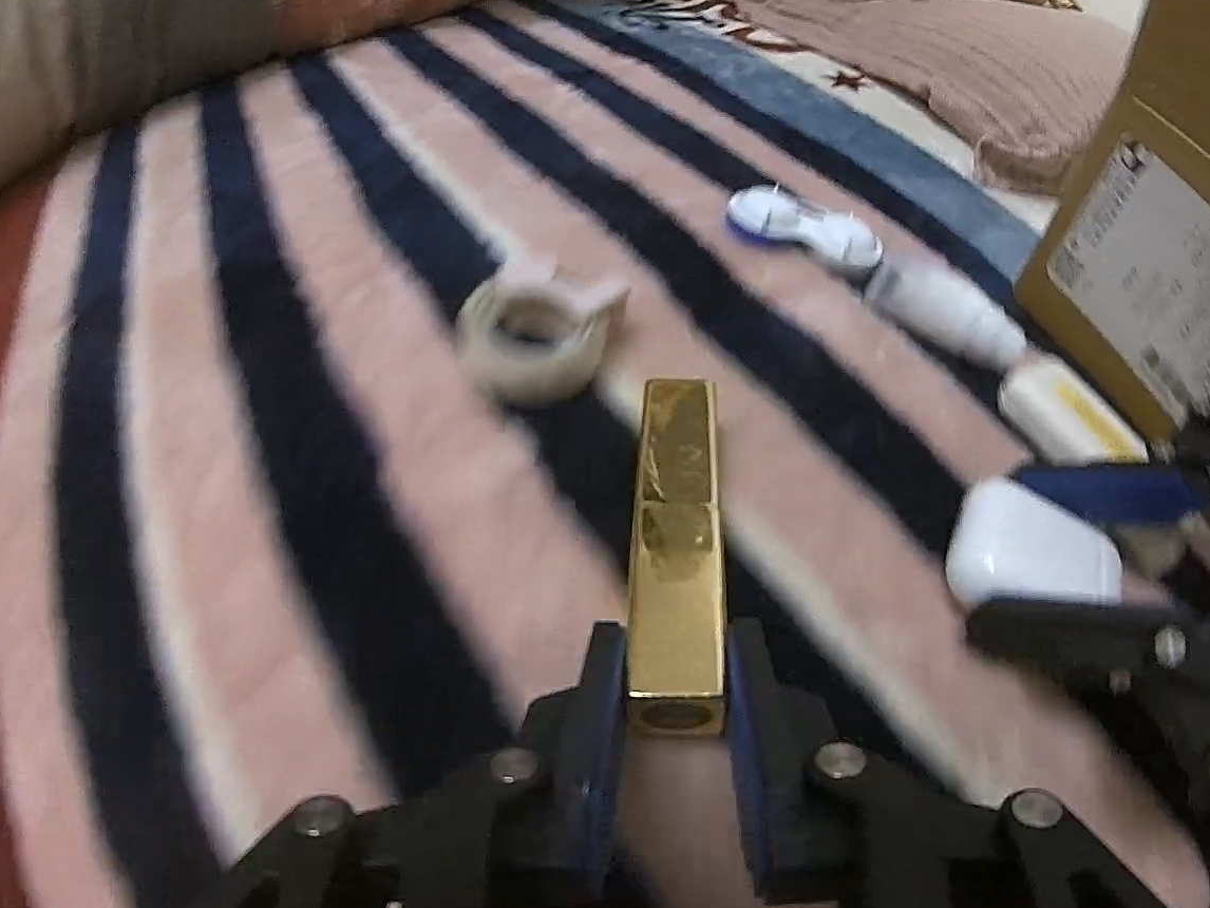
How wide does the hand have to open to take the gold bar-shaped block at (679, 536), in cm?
1.9 cm
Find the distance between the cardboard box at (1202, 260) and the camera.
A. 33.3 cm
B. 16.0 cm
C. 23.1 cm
B
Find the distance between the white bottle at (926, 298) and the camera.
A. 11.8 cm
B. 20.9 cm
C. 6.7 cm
B
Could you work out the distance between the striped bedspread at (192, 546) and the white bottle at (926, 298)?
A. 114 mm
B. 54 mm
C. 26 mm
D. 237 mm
D
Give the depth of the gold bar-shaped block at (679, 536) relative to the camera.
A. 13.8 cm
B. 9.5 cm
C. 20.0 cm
A
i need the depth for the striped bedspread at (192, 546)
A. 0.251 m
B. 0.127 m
B
